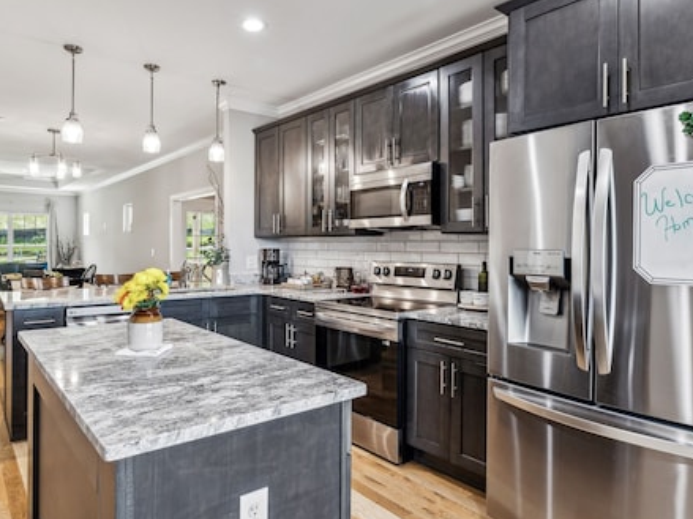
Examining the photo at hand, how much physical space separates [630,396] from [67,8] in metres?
3.32

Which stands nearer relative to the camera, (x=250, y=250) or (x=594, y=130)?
(x=594, y=130)

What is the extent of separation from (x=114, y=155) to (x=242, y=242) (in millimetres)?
3893

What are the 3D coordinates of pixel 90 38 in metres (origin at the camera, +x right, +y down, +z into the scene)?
(-1.67, -1.44, 3.16)

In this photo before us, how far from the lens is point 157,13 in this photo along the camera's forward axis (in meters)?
2.85

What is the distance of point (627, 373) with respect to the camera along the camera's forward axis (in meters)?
1.86

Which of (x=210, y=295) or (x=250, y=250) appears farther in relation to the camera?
(x=250, y=250)

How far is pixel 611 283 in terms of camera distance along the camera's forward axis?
188 centimetres

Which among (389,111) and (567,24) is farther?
(389,111)

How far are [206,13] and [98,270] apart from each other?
9.12m

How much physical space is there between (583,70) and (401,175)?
1.43 m

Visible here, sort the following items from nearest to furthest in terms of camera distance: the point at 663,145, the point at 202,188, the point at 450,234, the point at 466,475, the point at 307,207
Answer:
the point at 663,145
the point at 466,475
the point at 450,234
the point at 307,207
the point at 202,188

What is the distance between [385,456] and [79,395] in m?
2.15

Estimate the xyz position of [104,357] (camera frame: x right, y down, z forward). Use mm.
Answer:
(-805, 326, 1624)

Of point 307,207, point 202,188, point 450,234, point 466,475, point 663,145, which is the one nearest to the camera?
point 663,145

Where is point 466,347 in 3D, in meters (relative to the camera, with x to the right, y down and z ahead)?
(0.60, 0.45, 2.65)

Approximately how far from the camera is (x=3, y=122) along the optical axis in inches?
210

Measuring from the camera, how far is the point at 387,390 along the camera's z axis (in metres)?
3.00

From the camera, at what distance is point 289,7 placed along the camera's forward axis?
283 centimetres

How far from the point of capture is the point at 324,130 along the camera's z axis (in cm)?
406

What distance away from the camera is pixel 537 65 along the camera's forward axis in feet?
7.36

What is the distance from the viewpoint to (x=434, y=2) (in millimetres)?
2832

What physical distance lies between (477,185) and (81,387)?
92.8 inches
